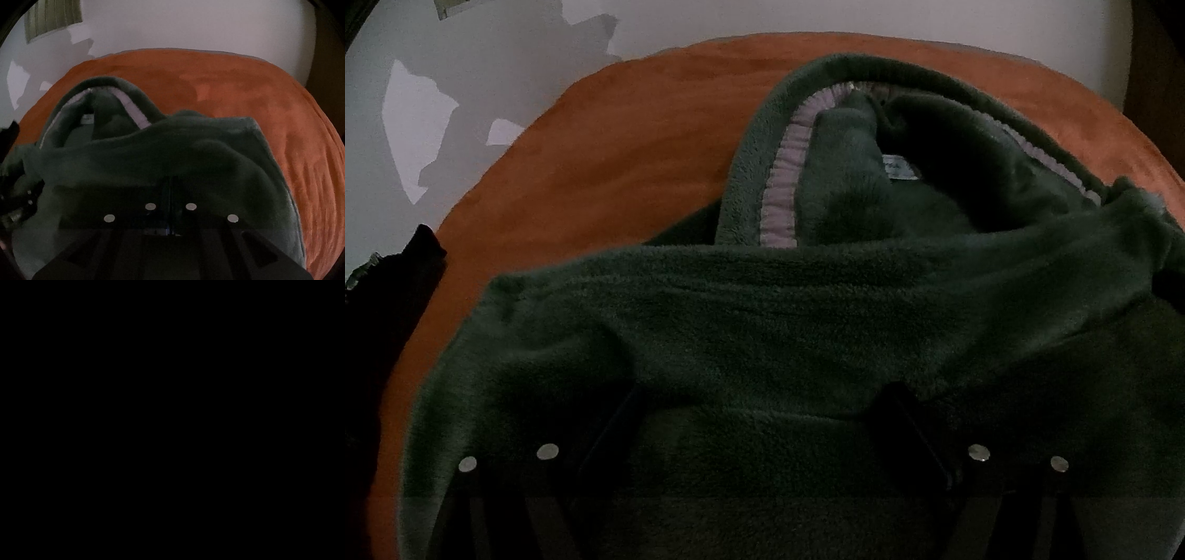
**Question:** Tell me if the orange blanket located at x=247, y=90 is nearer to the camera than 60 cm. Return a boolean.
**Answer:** true

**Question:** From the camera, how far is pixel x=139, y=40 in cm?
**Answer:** 71.1 cm

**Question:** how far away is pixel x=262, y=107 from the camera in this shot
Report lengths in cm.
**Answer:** 27.1 cm

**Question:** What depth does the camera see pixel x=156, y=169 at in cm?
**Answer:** 13.5 cm

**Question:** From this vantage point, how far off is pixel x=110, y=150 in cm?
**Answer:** 14.8 cm

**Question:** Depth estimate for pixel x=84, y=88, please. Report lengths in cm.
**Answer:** 21.3 cm

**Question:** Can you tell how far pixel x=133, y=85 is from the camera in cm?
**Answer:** 20.5 cm

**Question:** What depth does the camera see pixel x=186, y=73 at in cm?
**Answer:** 36.9 cm

